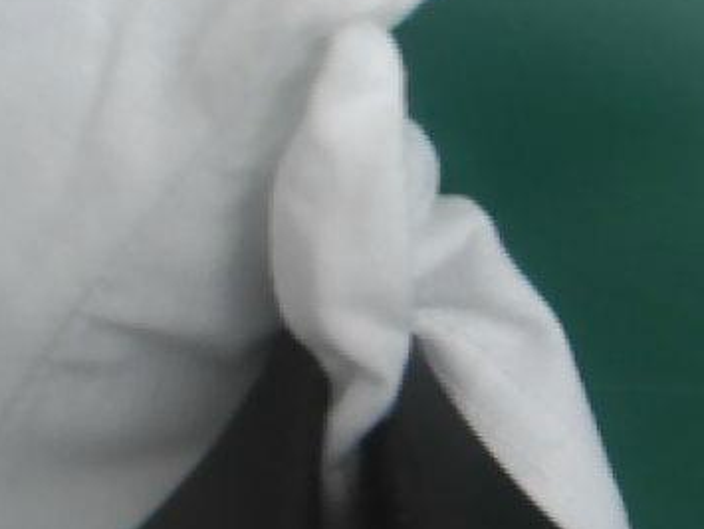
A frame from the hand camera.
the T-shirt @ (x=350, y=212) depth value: 10 cm
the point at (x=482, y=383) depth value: 11 cm
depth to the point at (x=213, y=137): 10 cm
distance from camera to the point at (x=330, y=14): 9 cm
